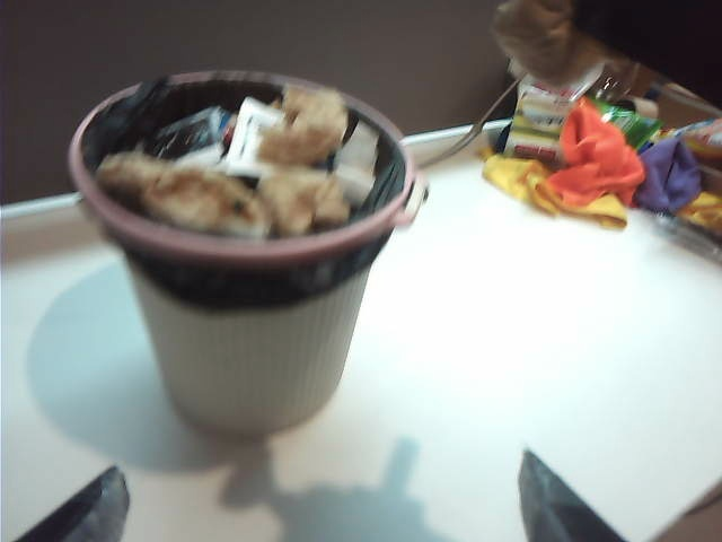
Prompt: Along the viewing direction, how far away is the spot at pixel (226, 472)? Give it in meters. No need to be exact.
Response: 0.47 m

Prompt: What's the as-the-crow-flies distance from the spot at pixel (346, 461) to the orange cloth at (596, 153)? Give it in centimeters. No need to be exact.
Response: 68 cm

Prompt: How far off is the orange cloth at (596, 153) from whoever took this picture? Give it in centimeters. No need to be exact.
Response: 87 cm

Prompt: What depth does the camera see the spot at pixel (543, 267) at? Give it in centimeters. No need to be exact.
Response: 76 cm

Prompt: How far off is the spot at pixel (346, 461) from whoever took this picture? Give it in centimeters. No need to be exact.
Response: 50 cm

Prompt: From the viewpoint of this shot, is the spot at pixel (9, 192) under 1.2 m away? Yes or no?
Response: yes

